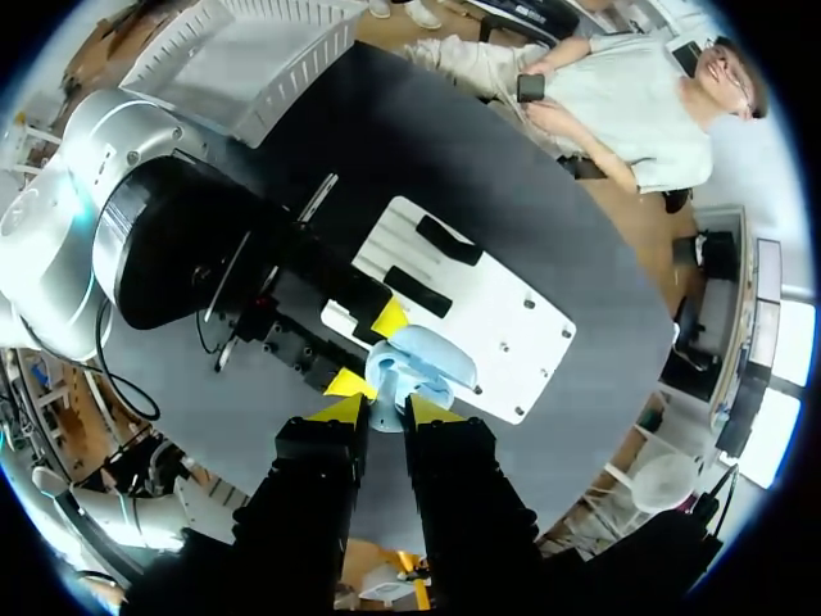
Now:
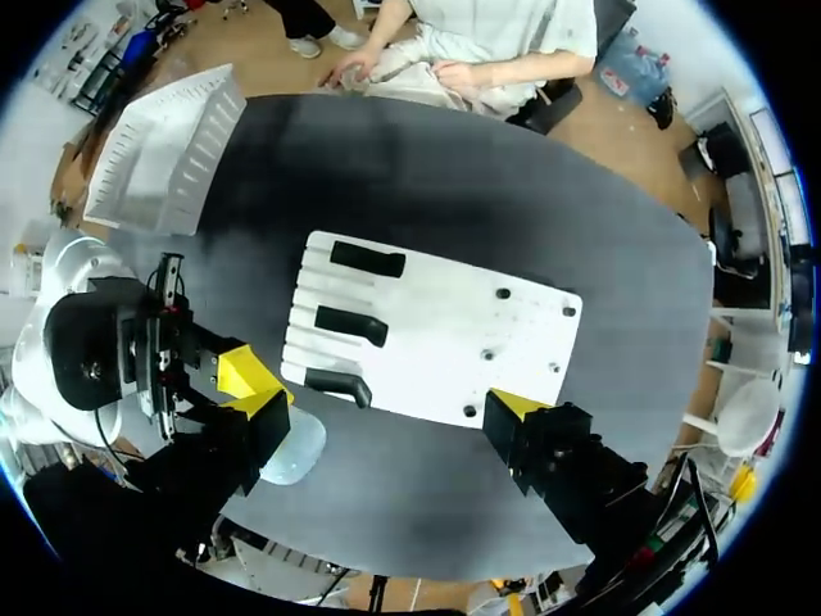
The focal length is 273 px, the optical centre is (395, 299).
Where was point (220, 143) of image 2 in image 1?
[317, 69]
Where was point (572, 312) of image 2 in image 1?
[568, 335]
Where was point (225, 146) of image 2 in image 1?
[318, 75]
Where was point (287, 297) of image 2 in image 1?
[350, 245]
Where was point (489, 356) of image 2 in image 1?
[506, 349]
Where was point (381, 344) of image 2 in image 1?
[442, 315]
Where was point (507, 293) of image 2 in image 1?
[532, 305]
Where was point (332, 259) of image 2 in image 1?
[418, 230]
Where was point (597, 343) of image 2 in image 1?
[575, 364]
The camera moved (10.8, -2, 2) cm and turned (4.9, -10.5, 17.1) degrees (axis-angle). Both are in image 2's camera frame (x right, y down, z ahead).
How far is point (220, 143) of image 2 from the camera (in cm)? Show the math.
Same point in image 1: (317, 69)
Lens distortion: too large to triangulate
Depth: about 26.4 cm
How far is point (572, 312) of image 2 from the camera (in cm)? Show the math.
Same point in image 1: (568, 335)
Lens distortion: too large to triangulate
Depth: about 24.1 cm
